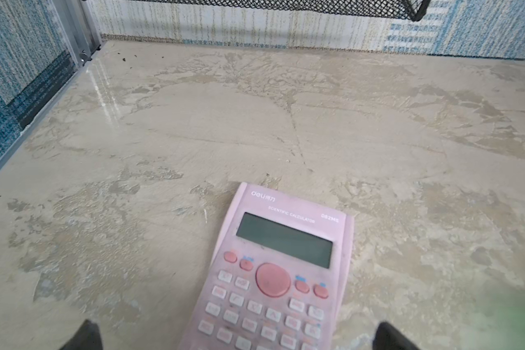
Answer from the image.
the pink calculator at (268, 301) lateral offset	right 1.9 centimetres
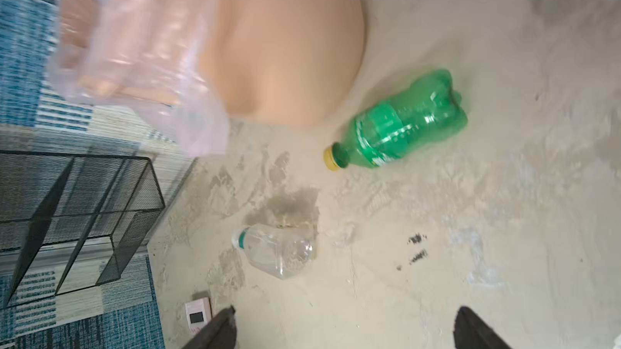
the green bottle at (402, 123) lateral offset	right 5.9 centimetres
